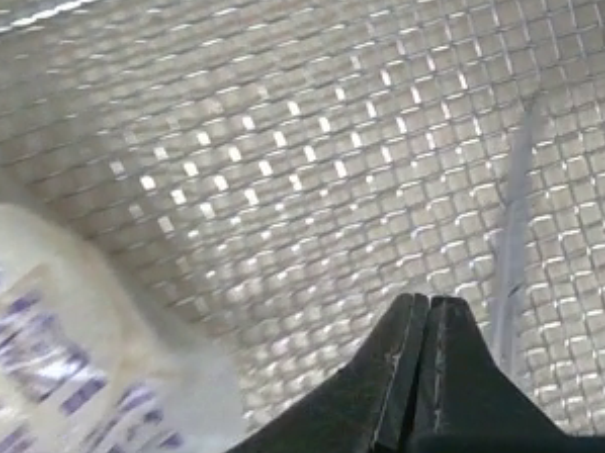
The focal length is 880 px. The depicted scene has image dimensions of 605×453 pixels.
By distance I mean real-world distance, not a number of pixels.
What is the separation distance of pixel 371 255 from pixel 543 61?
5.7cm

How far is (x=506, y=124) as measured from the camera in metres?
0.182

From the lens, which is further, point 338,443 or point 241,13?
point 241,13

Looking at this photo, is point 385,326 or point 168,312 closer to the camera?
point 385,326

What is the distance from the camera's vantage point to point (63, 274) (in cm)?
18.6

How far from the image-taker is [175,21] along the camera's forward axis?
0.615 ft

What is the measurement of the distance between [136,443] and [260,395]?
0.032 metres

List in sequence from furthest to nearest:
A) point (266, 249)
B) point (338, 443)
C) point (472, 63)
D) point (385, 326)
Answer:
point (266, 249) → point (472, 63) → point (385, 326) → point (338, 443)

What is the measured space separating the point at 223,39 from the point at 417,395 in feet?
0.361

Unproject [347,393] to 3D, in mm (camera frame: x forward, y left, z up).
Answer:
(99, -5, -19)

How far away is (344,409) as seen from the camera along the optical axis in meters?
0.093

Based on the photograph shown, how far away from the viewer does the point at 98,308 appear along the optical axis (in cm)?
18.9

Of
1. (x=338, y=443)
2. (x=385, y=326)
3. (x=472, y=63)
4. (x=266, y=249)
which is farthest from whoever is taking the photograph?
(x=266, y=249)

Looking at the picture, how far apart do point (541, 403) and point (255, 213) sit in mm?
79

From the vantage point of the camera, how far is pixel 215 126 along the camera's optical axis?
19.3 cm

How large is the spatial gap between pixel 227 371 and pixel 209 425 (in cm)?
1.4

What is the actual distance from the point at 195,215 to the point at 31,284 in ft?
0.118

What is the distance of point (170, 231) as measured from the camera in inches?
7.96

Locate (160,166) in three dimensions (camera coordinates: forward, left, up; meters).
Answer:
(0.198, 0.029, 0.013)

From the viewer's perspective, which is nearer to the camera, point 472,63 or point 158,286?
point 472,63

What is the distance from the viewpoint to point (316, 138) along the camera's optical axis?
190 mm

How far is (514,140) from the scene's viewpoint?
0.600 ft

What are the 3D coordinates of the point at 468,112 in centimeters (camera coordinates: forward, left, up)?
(18.3, -3.5, 2.4)
